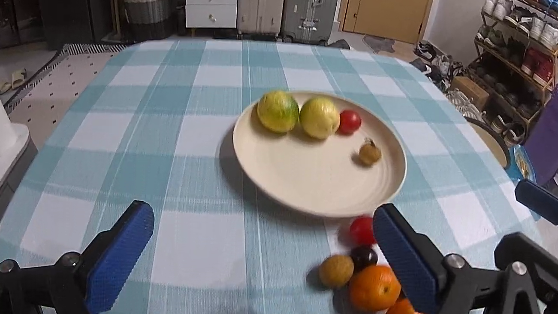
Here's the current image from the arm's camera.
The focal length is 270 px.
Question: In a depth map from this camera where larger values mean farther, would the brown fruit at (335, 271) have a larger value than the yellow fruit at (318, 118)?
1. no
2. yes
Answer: 1

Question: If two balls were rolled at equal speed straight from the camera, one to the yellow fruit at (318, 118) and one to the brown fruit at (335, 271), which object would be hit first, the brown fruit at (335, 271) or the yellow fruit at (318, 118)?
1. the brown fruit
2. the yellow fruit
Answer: 1

